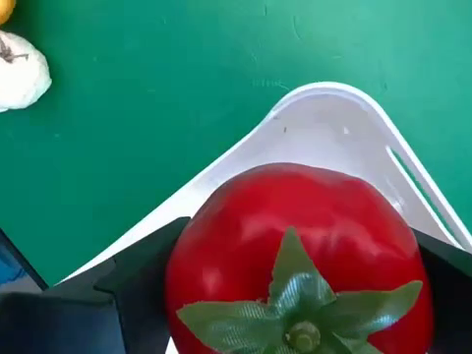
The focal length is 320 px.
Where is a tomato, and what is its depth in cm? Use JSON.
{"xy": [358, 240], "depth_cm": 6.9}
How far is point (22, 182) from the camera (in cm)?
23.3
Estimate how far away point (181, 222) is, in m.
0.10
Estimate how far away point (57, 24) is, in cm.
19.8
